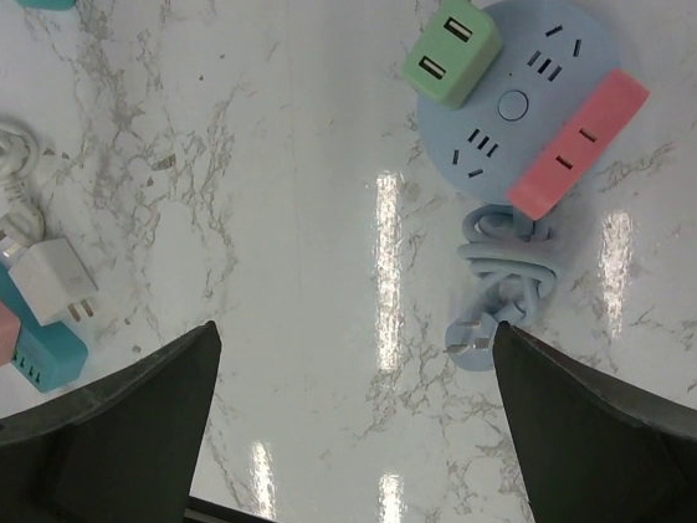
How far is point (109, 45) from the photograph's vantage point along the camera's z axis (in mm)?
370

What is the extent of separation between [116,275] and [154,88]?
0.16m

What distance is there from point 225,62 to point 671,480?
1.120 feet

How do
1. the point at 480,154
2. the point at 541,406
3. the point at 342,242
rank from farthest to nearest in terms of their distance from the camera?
the point at 342,242 > the point at 480,154 > the point at 541,406

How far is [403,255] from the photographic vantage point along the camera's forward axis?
313mm

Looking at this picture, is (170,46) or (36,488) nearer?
(36,488)

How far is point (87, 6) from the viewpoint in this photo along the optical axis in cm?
37.0

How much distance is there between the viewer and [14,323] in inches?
16.70

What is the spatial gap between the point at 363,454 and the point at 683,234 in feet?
0.83

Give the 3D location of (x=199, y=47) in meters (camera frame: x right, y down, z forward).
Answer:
(-0.103, -0.148, 0.340)

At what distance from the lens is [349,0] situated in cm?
29.2

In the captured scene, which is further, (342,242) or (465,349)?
(342,242)

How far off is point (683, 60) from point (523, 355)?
20.5 centimetres

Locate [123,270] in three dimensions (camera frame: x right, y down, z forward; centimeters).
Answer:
(-19.0, 0.7, 41.4)

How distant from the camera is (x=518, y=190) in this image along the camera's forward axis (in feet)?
0.65

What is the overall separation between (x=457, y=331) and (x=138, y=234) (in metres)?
0.27

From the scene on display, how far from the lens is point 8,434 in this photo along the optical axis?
73 mm

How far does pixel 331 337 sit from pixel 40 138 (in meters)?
0.30

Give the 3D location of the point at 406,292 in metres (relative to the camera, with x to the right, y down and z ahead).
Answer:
(0.038, 0.020, 0.317)

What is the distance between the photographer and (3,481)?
0.06m

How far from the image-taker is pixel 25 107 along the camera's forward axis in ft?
1.37

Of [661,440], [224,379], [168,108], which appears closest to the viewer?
[661,440]

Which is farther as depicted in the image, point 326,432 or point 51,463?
point 326,432
